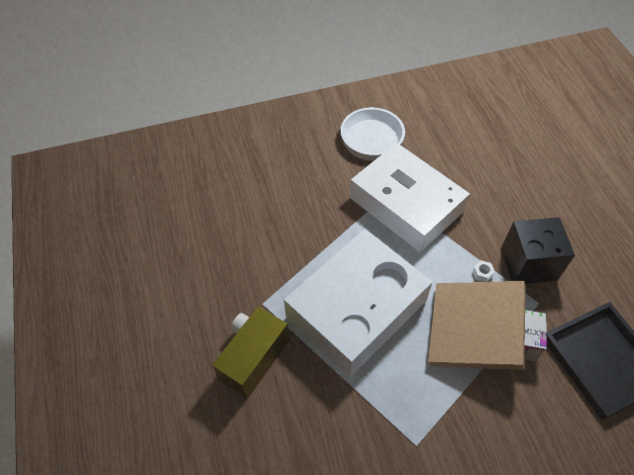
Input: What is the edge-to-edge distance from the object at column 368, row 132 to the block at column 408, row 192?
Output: 0.7 centimetres
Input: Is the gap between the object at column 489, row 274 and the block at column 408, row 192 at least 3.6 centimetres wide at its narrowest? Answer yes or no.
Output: Yes
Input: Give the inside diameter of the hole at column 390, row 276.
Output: 4.8 centimetres
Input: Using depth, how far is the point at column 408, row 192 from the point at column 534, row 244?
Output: 19.5 centimetres
